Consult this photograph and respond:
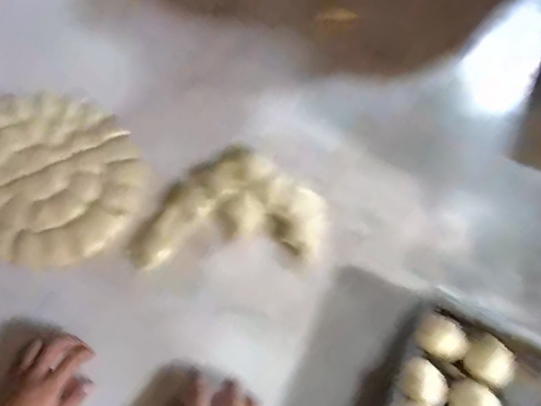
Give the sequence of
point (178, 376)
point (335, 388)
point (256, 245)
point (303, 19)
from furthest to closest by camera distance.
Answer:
point (303, 19), point (256, 245), point (335, 388), point (178, 376)

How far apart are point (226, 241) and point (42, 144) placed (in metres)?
0.292

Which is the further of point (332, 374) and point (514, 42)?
point (514, 42)

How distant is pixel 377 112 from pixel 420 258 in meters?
0.198

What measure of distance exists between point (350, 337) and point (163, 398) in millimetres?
232

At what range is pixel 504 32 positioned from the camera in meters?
0.834

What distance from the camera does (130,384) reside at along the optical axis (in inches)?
20.23

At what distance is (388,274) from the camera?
59.2 centimetres

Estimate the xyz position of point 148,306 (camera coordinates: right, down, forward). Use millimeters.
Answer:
(-158, 134, 524)

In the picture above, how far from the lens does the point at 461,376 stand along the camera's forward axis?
499 millimetres

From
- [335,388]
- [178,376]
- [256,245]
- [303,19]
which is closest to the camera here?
[178,376]

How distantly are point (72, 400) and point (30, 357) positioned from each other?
0.068m

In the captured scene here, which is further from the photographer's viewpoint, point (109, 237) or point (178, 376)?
point (109, 237)

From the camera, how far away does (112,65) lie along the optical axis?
37.44 inches

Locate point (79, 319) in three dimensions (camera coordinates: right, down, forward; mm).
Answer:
(-241, 147, 493)

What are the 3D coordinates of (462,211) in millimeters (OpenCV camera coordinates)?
(236, 16, 599)

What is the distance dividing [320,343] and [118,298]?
258mm

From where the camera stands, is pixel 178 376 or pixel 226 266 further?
pixel 226 266

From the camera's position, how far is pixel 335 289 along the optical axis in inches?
21.13

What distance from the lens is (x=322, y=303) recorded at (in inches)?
21.09

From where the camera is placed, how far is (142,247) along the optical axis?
521 millimetres

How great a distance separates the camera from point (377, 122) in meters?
0.614

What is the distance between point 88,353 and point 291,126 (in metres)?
0.397
